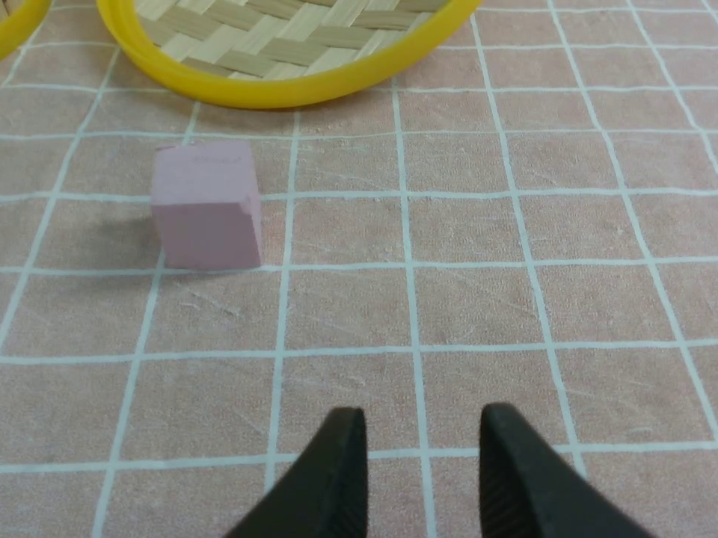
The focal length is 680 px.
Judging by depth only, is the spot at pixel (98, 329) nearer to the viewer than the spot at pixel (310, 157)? yep
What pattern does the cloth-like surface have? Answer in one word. Checked
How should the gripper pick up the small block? Close the fingers gently on two opposite sides of the block and lift it straight up.
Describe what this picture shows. A pale purple block sits on a brownish surface with light blue grid lines, near a yellow-rimmed woven item, with two dark gripper fingers at the bottom edge.
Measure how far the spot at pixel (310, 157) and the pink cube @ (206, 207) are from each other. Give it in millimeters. approximately 80mm
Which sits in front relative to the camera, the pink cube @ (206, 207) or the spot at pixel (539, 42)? the pink cube @ (206, 207)
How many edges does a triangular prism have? Nine edges
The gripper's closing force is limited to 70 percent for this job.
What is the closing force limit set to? 70 percent
